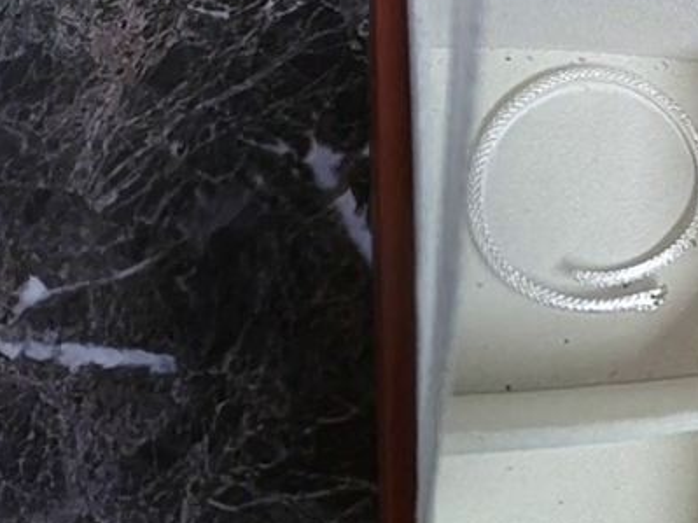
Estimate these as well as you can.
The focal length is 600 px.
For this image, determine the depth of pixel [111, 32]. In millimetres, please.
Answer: 136 mm.
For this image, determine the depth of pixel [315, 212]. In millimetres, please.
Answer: 134 mm.
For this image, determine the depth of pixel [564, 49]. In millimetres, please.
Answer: 124 mm.
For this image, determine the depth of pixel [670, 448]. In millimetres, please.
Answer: 127 mm.
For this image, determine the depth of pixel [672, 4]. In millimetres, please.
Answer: 96 mm.
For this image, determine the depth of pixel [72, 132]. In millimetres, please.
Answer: 136 mm.
